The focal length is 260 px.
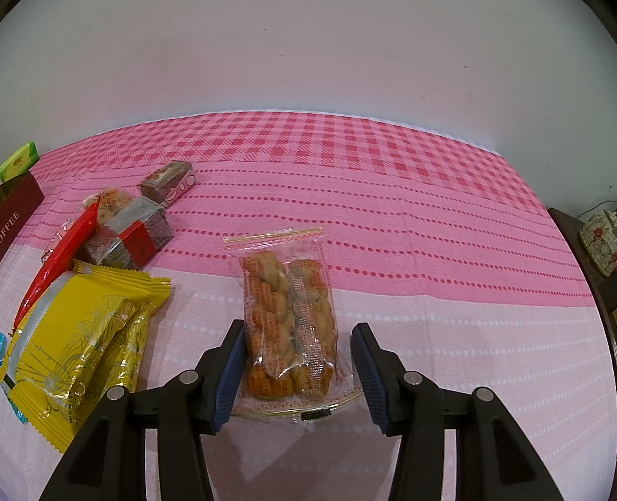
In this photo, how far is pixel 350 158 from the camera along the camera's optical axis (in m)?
0.24

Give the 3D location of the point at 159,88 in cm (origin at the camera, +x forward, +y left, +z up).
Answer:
(30.8, 23.9, 27.2)

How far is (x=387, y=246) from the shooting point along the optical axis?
16.6 cm

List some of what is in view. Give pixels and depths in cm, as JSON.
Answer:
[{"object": "pink checked tablecloth", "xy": [384, 198], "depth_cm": 20.3}]

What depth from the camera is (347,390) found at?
0.09 m

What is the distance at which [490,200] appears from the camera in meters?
0.22

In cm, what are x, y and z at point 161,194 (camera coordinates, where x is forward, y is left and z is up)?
(17.5, 11.4, 4.5)

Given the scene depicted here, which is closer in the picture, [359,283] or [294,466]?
[294,466]

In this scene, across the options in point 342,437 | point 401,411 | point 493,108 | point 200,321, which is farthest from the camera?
point 493,108

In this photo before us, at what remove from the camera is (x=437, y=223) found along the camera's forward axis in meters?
0.19

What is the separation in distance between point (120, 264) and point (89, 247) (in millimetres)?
26

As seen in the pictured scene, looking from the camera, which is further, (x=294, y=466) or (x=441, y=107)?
(x=441, y=107)

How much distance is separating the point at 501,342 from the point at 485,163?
28.5cm

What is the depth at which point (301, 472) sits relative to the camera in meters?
0.08

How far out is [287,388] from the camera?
0.09 metres

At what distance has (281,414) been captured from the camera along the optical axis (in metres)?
0.09

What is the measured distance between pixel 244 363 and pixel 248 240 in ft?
0.22

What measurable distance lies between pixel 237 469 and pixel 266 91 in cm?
41.2
